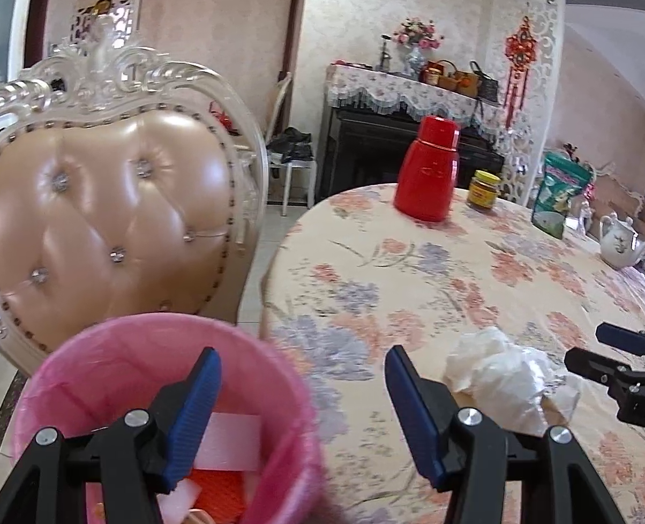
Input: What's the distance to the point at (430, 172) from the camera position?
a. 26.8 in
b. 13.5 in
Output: a.
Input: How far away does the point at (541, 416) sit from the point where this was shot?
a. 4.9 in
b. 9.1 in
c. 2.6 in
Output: b.
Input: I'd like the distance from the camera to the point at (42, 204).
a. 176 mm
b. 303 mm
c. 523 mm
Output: b.
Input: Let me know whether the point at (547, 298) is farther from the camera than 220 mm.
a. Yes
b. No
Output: a.
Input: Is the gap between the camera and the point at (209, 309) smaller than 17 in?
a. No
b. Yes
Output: a.
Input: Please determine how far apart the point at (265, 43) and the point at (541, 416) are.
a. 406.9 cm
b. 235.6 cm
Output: a.
